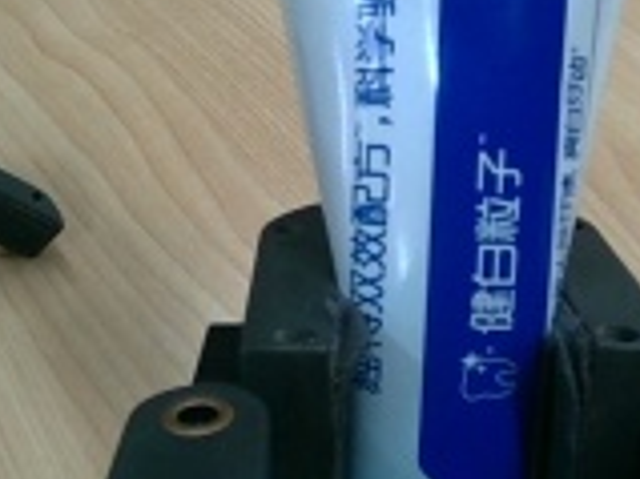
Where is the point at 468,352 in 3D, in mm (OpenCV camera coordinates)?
(14, 10, 80)

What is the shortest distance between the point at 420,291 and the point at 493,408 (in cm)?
1.3

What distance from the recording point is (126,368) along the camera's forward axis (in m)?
0.244

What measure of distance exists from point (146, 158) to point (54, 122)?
0.042m

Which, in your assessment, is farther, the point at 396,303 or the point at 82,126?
the point at 82,126

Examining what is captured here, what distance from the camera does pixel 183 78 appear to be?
0.318 meters

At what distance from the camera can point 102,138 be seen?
0.302 m

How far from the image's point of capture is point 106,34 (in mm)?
340

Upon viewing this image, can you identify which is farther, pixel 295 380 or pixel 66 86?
pixel 66 86

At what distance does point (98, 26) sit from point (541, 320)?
0.976ft

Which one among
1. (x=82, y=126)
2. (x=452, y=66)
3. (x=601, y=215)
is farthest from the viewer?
(x=82, y=126)

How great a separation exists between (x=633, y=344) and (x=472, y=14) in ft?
0.101

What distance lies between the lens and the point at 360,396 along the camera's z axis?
0.274 ft

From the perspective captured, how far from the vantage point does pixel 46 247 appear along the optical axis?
275 mm

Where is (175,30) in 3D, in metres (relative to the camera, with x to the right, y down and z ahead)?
(-0.055, -0.080, 0.336)

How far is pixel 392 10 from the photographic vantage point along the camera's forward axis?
0.239 feet

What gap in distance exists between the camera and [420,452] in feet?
0.271

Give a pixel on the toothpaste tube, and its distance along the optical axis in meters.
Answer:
(460, 106), 0.074 meters
